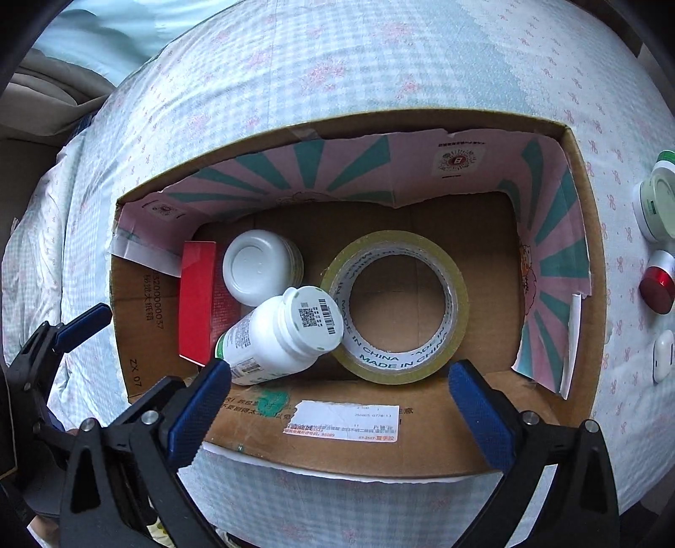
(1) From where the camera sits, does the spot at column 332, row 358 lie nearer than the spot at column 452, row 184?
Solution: no
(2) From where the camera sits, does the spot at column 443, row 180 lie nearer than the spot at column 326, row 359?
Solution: yes
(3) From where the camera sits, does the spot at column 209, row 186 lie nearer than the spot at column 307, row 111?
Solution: yes
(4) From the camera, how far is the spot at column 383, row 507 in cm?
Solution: The camera is 19.0 cm from the spot at column 383, row 507.
